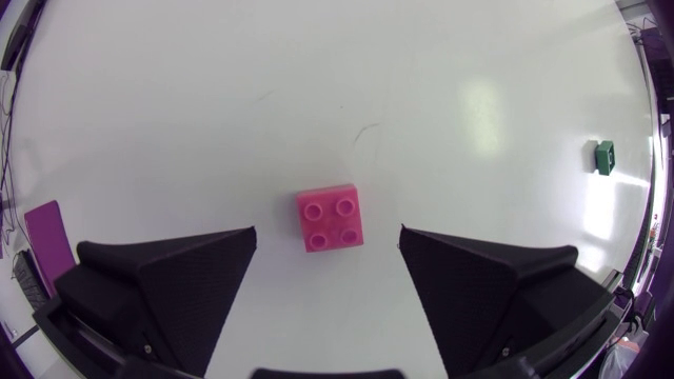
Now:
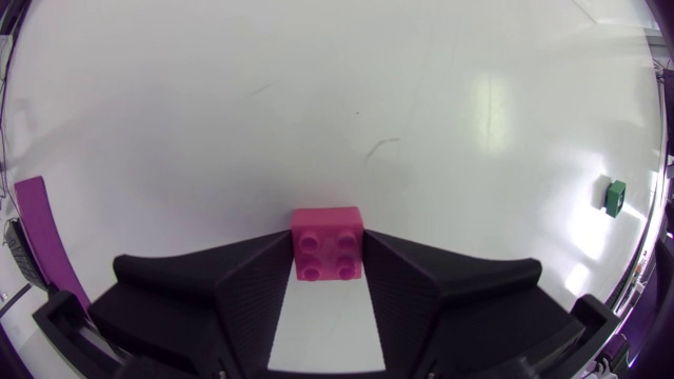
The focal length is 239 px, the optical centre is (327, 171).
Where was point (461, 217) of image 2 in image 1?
[450, 189]
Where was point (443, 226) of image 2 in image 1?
[434, 199]
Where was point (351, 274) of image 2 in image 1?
[353, 239]
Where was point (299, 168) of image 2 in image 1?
[297, 159]
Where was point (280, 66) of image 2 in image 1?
[274, 77]
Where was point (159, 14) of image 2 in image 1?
[167, 43]
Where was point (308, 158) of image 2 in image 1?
[304, 149]
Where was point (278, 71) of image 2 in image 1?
[272, 80]
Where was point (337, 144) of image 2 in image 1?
[327, 135]
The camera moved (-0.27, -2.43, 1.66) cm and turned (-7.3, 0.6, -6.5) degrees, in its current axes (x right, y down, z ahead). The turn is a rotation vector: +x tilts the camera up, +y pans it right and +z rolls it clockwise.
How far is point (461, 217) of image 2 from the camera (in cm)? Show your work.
Same point in image 1: (450, 189)
Lens distortion: too large to triangulate
Depth by eye ≈ 12.1 cm
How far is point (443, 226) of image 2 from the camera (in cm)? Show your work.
Same point in image 1: (434, 199)
Lens distortion: too large to triangulate
Depth by eye ≈ 12.2 cm
